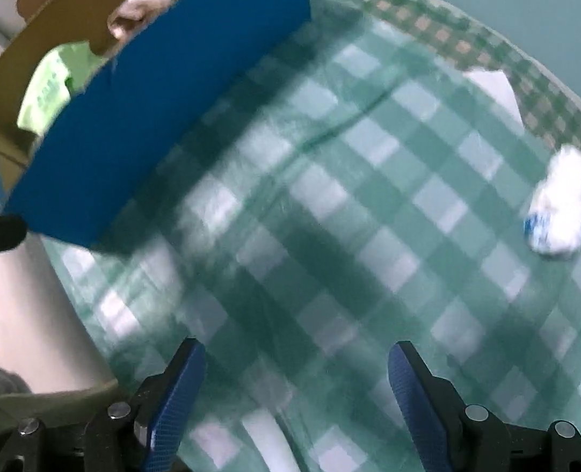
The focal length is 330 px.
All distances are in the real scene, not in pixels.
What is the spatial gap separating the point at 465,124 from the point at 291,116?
144 millimetres

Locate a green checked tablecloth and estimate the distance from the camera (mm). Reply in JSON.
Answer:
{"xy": [362, 247], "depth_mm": 223}

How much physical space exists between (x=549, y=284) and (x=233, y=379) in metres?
0.25

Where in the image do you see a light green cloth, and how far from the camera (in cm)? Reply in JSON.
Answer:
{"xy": [48, 92], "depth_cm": 26.3}

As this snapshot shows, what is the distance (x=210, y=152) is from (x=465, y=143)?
0.674 feet

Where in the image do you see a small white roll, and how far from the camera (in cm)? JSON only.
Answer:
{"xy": [278, 457], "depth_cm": 18.3}

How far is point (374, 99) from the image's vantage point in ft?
0.82

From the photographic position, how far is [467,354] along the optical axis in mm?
195

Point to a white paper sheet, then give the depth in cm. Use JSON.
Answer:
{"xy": [494, 86], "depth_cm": 58.5}

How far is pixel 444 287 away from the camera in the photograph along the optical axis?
8.21 inches

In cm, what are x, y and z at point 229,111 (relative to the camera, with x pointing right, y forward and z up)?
(-5.2, 26.6, 10.6)

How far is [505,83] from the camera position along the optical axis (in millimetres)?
577

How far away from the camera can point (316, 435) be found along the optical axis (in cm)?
19.4

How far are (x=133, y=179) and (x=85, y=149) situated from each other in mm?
65

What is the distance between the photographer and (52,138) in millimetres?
156

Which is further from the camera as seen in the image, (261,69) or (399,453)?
(261,69)

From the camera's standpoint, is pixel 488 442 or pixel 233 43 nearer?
pixel 488 442

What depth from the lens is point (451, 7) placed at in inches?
24.20

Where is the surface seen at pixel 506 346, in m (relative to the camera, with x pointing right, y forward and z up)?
(0.155, 0.191, -0.076)

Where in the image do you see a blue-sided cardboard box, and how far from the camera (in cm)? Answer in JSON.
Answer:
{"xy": [180, 92], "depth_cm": 22.9}

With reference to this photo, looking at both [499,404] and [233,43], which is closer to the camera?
[499,404]

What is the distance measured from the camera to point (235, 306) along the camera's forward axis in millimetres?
224
